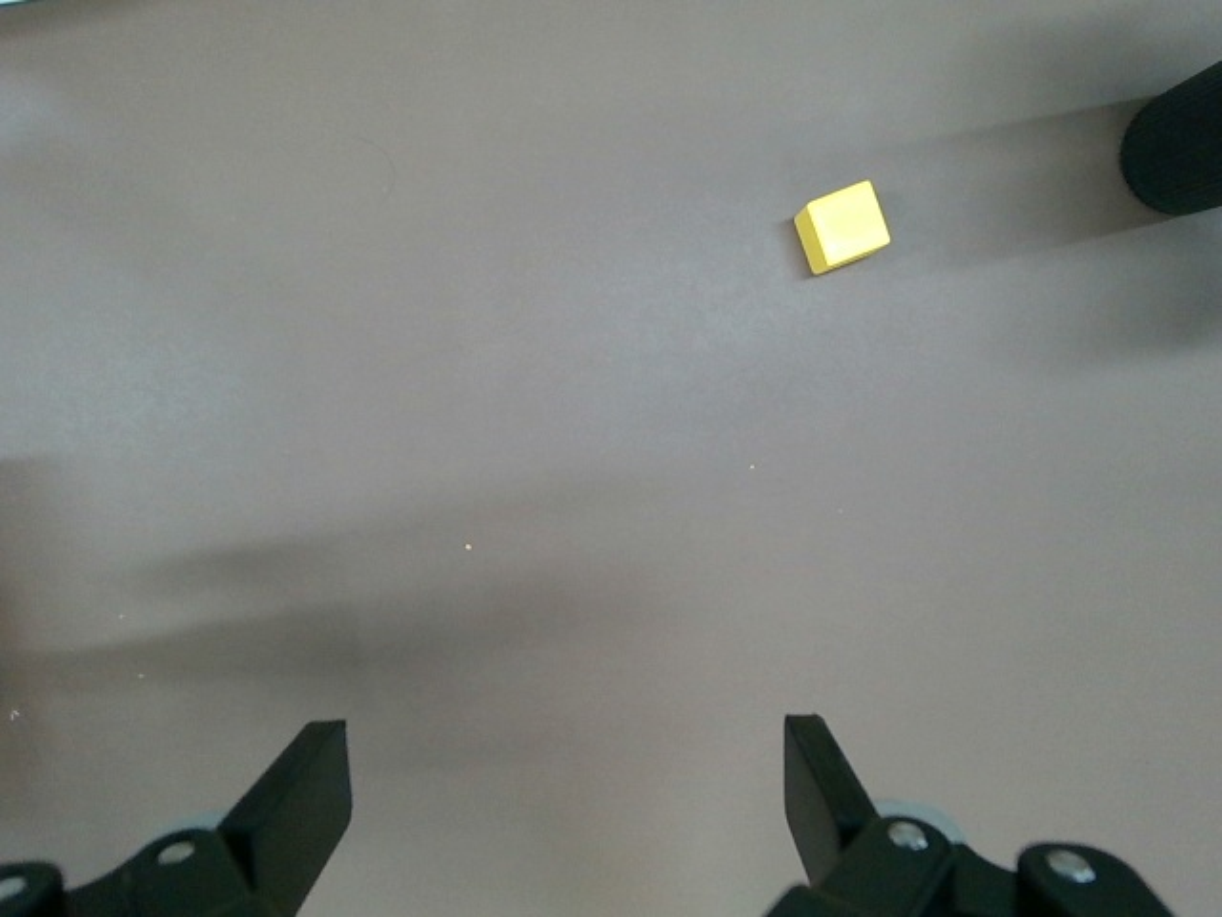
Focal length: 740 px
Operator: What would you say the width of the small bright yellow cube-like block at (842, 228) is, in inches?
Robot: 2.3
